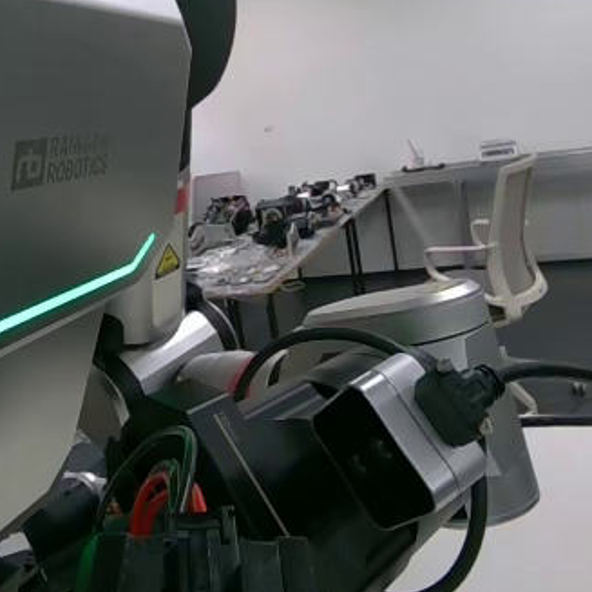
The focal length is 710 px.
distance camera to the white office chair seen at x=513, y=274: 2542 mm
